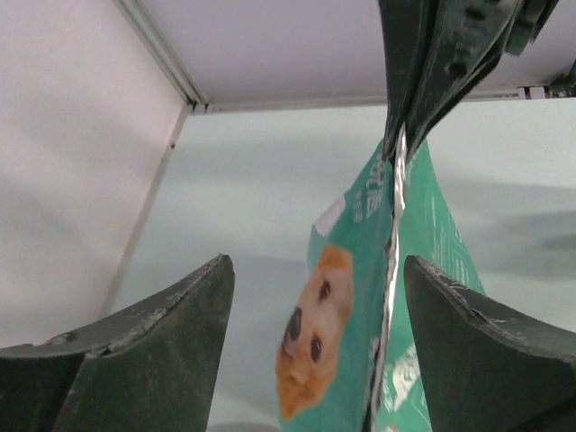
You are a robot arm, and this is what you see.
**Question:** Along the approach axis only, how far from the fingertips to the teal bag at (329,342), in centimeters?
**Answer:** Roughly 0.6 cm

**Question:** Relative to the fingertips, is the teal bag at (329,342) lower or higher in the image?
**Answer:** Lower

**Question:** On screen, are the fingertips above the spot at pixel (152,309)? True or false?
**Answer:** True

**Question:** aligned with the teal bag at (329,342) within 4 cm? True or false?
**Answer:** False

